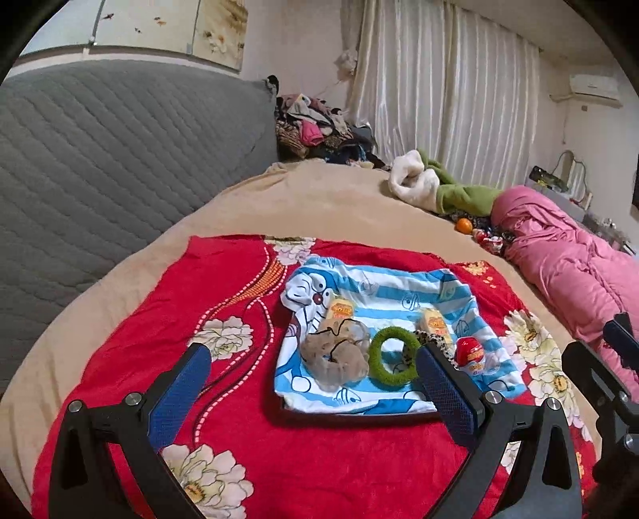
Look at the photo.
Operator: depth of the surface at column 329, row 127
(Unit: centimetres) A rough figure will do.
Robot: 167 centimetres
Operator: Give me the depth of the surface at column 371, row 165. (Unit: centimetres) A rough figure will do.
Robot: 178 centimetres
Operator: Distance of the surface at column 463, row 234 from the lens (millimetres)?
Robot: 784 millimetres
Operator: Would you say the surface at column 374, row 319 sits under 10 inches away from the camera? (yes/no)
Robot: no
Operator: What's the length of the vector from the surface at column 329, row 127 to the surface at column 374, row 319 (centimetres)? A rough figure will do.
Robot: 175 centimetres
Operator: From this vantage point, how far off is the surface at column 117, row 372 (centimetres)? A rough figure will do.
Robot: 24 centimetres
